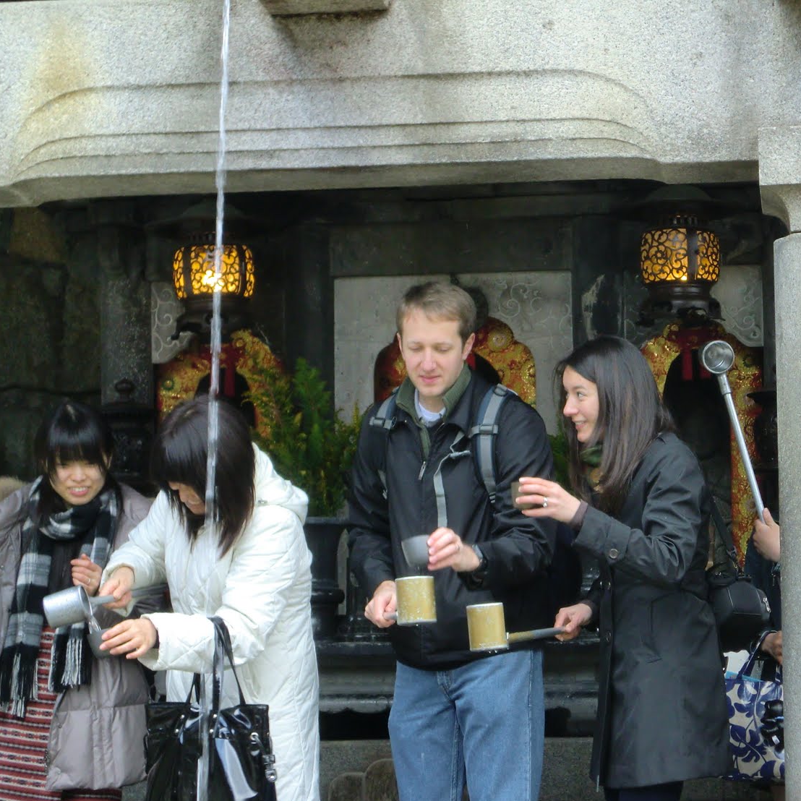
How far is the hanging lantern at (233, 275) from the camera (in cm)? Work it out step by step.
Opposite edges: (172, 271), (254, 271)
Physical size ≈ 37.2 cm
Size in pixels = 254 - 172 = 82 px
Focal length ≈ 1370 px
Distance = focal length * physical size / size in pixels = 1370 * 37.2 / 82 = 621.5 cm
